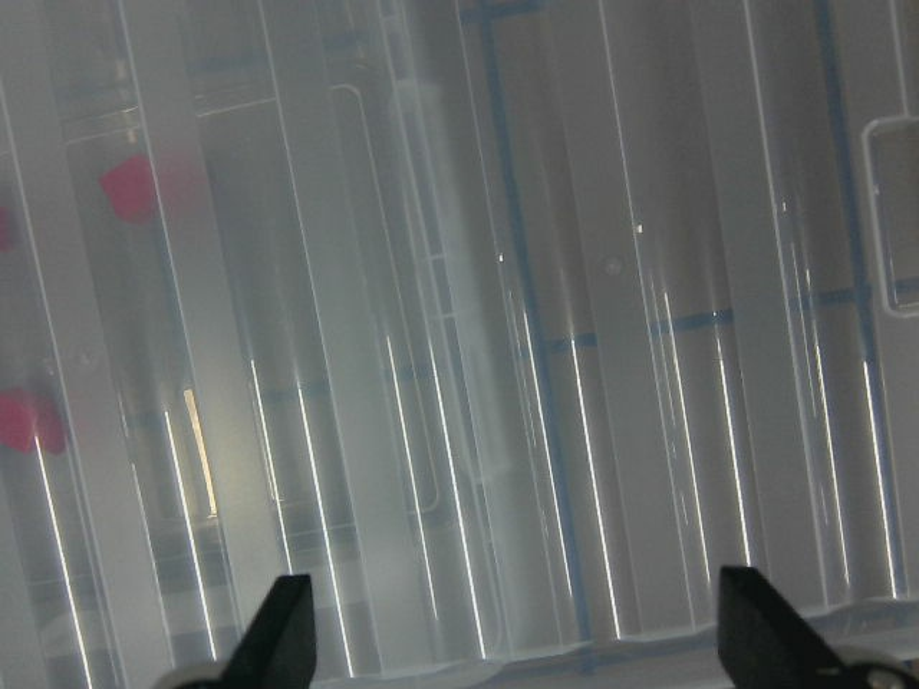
The straight-line distance between the gripper tips and the red block at (129, 187) is 0.428 m.
